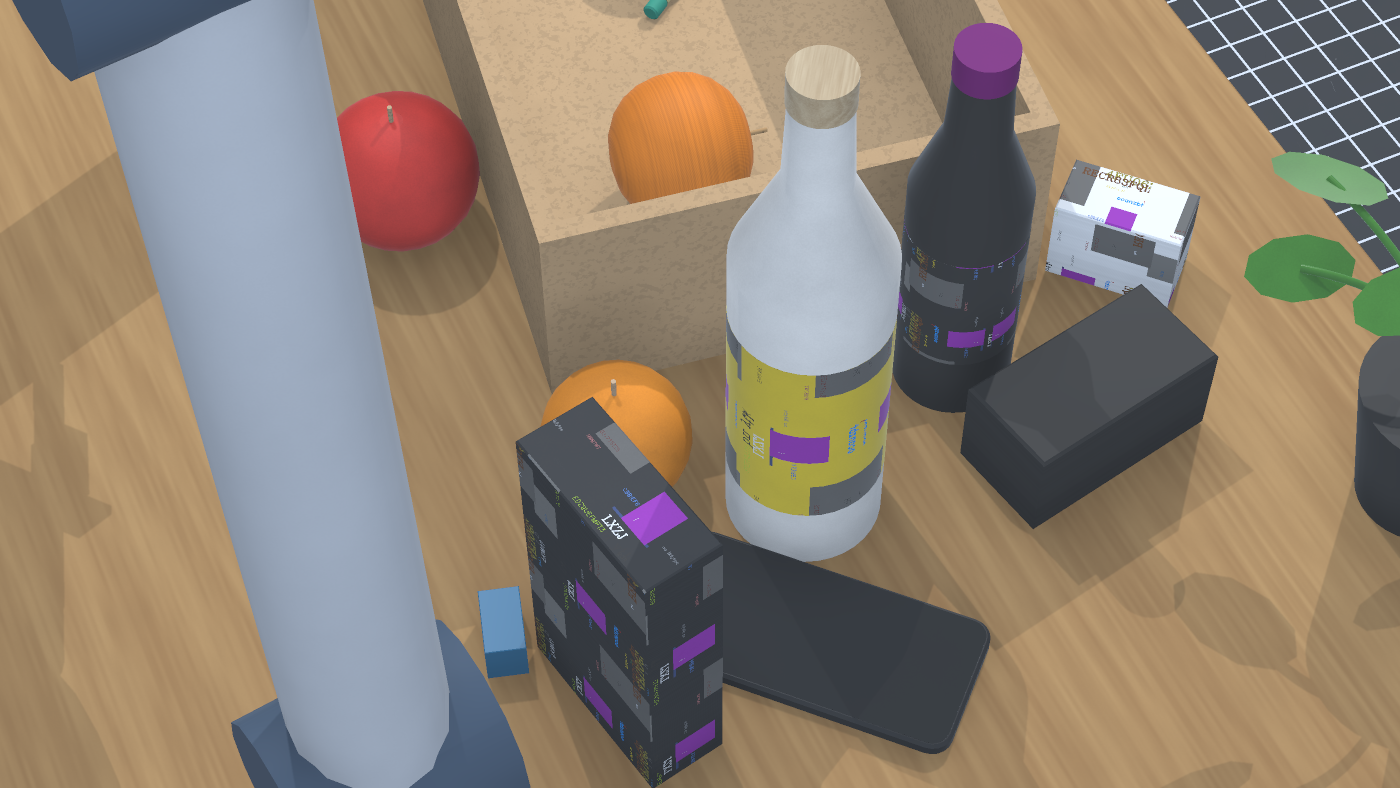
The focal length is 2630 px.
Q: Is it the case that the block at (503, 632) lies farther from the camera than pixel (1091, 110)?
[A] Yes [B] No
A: [B]
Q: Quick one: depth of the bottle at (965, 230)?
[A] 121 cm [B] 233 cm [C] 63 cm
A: [A]
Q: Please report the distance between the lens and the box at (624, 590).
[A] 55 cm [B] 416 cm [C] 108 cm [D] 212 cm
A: [C]
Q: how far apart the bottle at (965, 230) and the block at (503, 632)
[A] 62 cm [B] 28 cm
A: [B]
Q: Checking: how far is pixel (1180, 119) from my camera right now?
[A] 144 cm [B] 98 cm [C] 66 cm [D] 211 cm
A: [A]
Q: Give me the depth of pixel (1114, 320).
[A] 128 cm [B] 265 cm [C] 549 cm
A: [A]
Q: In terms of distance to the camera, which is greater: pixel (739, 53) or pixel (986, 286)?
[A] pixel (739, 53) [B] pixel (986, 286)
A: [A]
